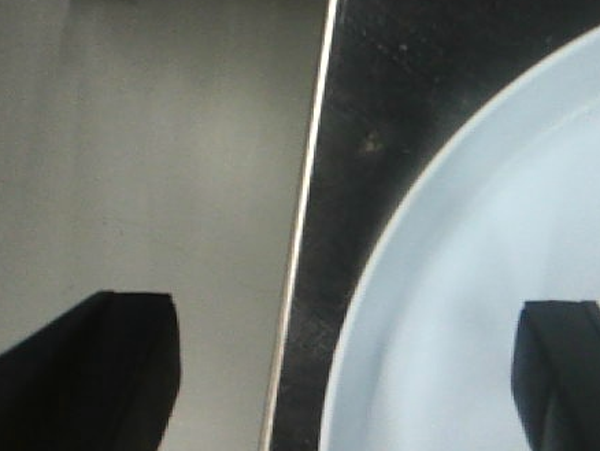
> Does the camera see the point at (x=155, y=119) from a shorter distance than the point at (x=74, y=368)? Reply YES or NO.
NO
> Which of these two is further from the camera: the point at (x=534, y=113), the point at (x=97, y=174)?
That's the point at (x=97, y=174).
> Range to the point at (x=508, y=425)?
About 142 millimetres from the camera.
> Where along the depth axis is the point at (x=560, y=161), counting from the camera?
Its depth is about 138 millimetres.
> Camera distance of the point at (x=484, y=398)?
The depth is 143 millimetres.
